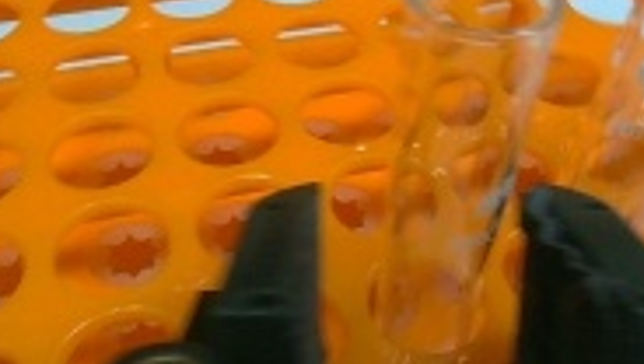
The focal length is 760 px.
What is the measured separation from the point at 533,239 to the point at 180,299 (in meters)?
0.056

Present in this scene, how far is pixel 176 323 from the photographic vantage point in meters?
0.113

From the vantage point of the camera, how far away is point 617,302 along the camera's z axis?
7.1 centimetres

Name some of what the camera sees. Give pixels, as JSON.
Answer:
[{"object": "clear uncapped tube", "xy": [460, 155]}]

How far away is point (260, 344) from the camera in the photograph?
73mm

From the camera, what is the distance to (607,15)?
171mm

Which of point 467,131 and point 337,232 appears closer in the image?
point 467,131

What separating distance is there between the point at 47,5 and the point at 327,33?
6.1 centimetres

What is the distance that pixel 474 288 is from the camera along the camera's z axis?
0.091m

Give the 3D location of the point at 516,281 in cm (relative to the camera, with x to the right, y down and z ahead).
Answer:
(3.0, 1.5, 11.4)

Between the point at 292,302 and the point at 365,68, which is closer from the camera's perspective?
the point at 292,302

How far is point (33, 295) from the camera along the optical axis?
117mm

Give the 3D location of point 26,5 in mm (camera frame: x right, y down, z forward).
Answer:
(-63, -38, 168)

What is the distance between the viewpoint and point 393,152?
139 millimetres

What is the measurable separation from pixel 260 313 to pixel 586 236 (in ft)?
0.120

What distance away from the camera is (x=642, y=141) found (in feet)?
0.300

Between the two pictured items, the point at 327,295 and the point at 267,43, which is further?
the point at 267,43

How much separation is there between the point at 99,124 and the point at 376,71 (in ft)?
0.179
